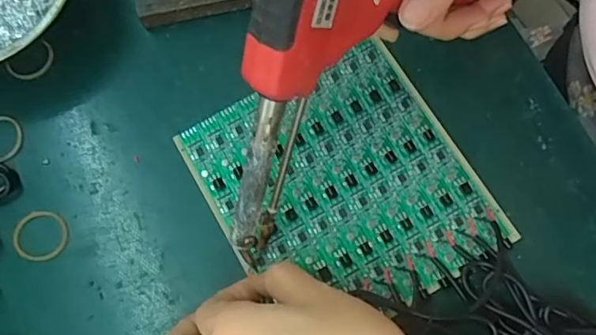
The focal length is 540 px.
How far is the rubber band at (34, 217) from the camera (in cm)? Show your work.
Endpoints: (12, 236), (69, 236)
True size: about 3.3 cm
Size in the image = 69 - 12 = 57 px
Distance = focal length * true size / size in the image = 540 * 3.3 / 57 = 31.3 cm
